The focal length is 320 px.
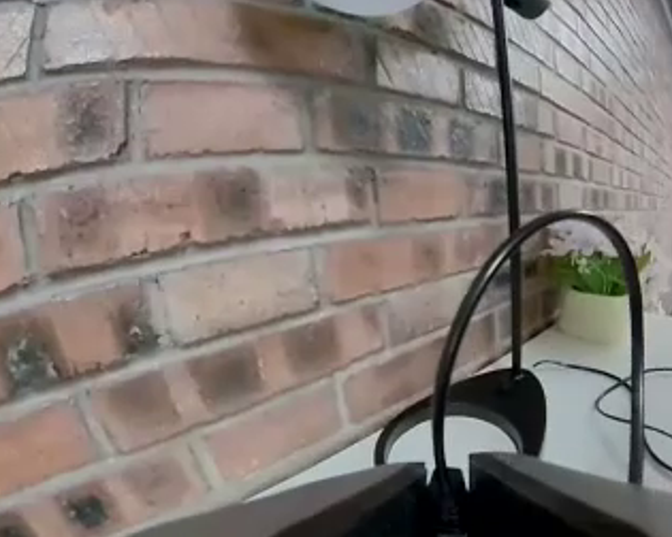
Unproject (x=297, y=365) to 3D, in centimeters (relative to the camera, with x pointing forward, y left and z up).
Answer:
(25.5, 3.2, -7.6)

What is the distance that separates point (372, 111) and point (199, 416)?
0.889ft

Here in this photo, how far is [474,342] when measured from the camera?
1.181 feet

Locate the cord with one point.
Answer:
[636, 352]

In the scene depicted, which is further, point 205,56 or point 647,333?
point 647,333

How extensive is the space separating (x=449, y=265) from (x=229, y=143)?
233 millimetres

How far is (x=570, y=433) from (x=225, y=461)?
299 mm

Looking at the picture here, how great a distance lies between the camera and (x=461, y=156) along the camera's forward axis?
321mm

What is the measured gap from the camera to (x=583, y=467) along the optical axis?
0.18m

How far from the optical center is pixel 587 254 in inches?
13.75

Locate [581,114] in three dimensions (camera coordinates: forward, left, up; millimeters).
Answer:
(461, -432, 309)

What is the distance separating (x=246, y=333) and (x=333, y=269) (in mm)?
82

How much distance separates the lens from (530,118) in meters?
0.38

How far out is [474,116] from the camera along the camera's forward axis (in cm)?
32.3

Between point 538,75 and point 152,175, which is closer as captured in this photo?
point 152,175

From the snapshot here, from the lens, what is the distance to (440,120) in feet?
0.99

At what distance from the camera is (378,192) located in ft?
0.91
